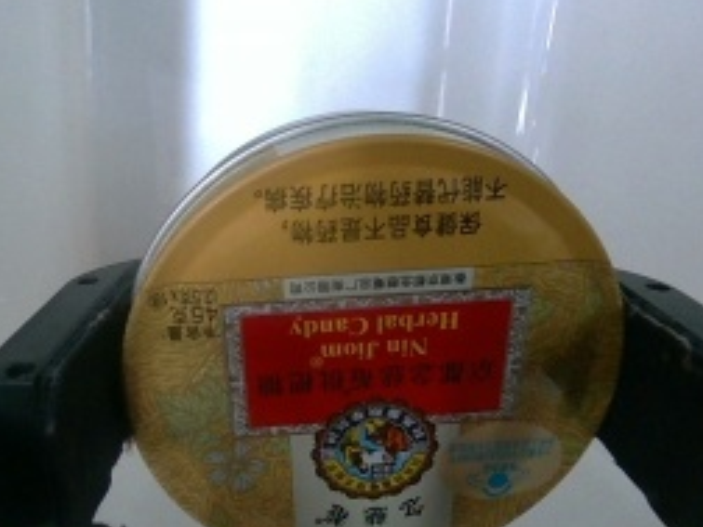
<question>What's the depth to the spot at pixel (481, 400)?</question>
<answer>8 centimeters.</answer>
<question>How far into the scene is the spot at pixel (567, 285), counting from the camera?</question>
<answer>8 centimeters.</answer>
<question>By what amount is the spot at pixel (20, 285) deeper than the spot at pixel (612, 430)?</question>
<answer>11 centimeters.</answer>
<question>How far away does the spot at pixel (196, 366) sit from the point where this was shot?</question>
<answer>8 centimeters.</answer>
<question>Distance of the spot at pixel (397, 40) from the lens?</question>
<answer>20 centimeters.</answer>
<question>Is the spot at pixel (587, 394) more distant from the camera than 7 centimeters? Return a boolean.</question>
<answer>True</answer>
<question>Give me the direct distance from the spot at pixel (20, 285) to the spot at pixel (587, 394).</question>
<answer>19 centimeters.</answer>
